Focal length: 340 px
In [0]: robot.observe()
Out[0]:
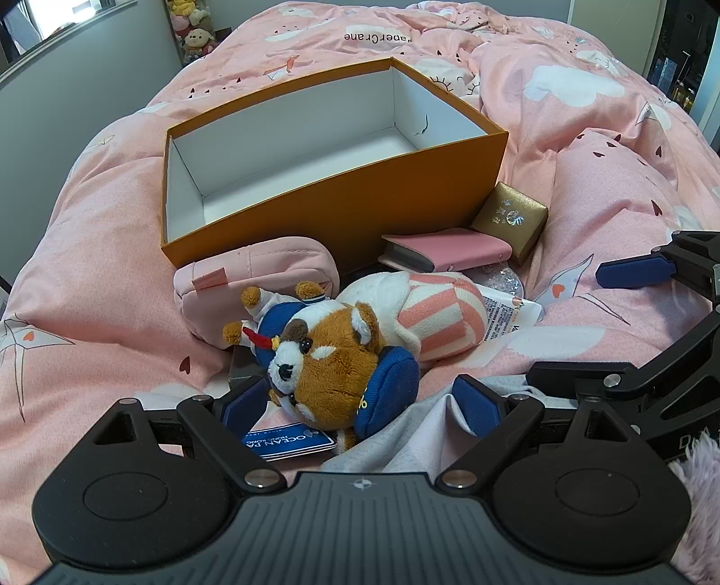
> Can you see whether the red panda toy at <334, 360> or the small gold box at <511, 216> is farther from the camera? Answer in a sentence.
For the red panda toy at <334, 360> versus the small gold box at <511, 216>, the deeper object is the small gold box.
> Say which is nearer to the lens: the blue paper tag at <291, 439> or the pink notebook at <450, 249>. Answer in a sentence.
The nearer to the camera, of the blue paper tag at <291, 439> and the pink notebook at <450, 249>, is the blue paper tag.
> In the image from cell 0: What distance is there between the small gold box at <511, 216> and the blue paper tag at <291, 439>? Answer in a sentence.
The distance separating the small gold box at <511, 216> and the blue paper tag at <291, 439> is roughly 28 centimetres.
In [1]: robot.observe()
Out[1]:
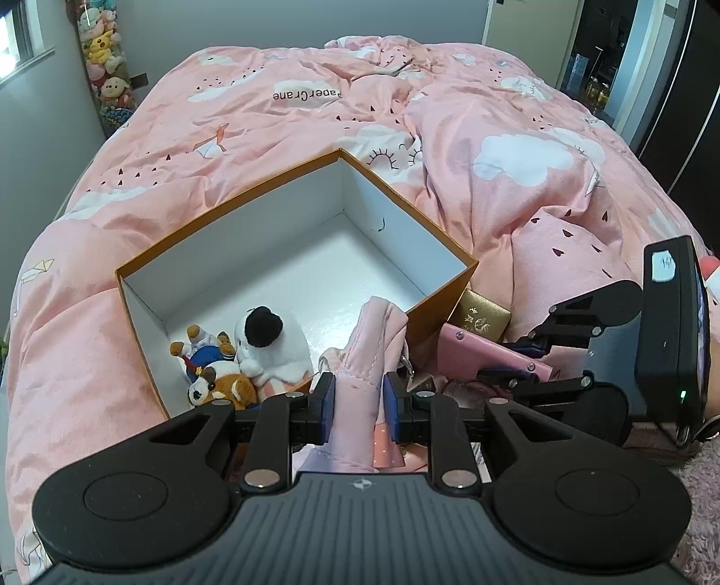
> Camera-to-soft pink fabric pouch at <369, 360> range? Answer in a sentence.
From where the picture was taken, the soft pink fabric pouch at <369, 360> is about 15 centimetres away.
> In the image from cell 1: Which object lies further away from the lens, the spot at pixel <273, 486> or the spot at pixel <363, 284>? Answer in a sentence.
Checking the spot at pixel <273, 486> against the spot at pixel <363, 284>, the farther from the camera turns out to be the spot at pixel <363, 284>.
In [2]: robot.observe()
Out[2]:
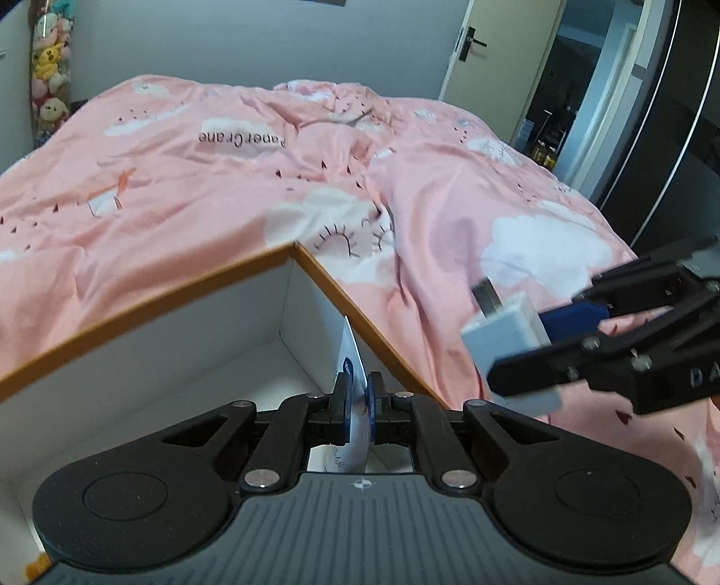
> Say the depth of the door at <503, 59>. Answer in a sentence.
The distance from the camera to the door at <503, 59> is 170 centimetres.
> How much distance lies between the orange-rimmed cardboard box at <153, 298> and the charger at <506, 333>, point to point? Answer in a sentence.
Going straight from the orange-rimmed cardboard box at <153, 298> to the charger at <506, 333> covers 17 centimetres.
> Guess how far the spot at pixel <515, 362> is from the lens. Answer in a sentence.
Seen from the camera, the spot at pixel <515, 362> lies at a depth of 13 centimetres.
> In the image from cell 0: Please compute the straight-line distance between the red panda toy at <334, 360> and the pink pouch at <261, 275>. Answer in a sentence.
The vector from the red panda toy at <334, 360> to the pink pouch at <261, 275> has a length of 9 centimetres.
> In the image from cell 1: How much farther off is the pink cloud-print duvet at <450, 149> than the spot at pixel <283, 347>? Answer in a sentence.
Behind the spot at pixel <283, 347>, at a greater camera distance, sits the pink cloud-print duvet at <450, 149>, by 21 centimetres.
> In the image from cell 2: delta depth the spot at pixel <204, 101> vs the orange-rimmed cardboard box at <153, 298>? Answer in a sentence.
Seen from the camera, the spot at pixel <204, 101> lies further off than the orange-rimmed cardboard box at <153, 298> by about 41 centimetres.
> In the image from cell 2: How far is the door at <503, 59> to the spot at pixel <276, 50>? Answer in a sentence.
Between the door at <503, 59> and the spot at pixel <276, 50>, the distance is 151 centimetres.
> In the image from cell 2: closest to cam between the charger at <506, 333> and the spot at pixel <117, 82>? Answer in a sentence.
Comparing the charger at <506, 333> and the spot at pixel <117, 82>, the smaller distance from the camera belongs to the charger at <506, 333>.
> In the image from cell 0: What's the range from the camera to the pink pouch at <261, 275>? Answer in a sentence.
From the lens, the pink pouch at <261, 275> is about 21 centimetres away.
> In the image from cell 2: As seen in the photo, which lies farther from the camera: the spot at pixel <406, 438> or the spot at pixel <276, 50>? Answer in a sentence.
Of the spot at pixel <406, 438> and the spot at pixel <276, 50>, the one sitting further away is the spot at pixel <276, 50>.
